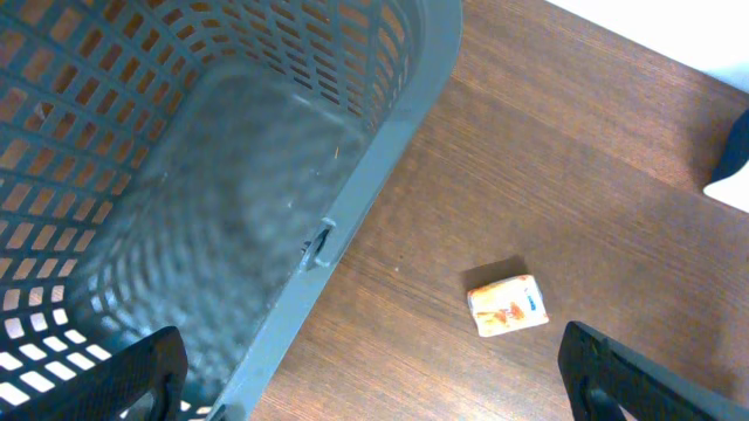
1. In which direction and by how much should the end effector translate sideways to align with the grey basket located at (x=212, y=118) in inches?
left by 8 inches
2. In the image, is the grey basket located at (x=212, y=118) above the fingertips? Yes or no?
yes
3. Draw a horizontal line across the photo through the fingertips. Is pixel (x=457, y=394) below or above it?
below
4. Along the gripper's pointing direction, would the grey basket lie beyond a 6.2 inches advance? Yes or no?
yes
